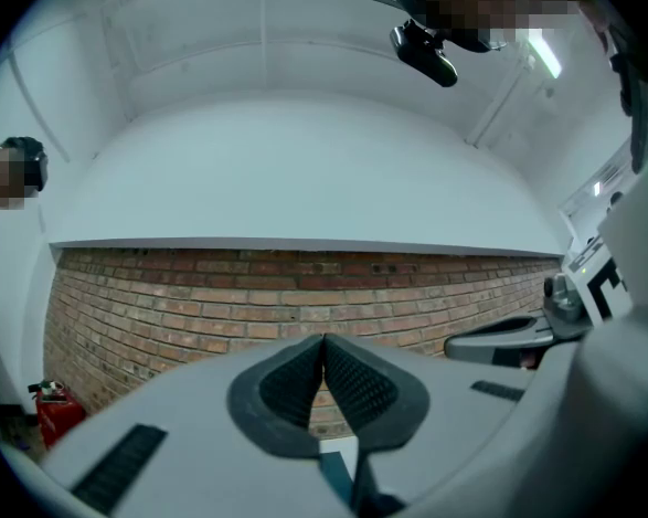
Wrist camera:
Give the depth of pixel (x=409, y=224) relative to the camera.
Approx. 0.602 m
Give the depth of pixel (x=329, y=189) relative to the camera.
Approx. 0.613 m
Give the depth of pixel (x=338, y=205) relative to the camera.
Approx. 0.586 m
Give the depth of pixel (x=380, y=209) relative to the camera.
Approx. 0.610 m
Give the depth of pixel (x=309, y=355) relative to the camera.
Approx. 0.094 m
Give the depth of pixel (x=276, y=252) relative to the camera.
Approx. 0.639 m
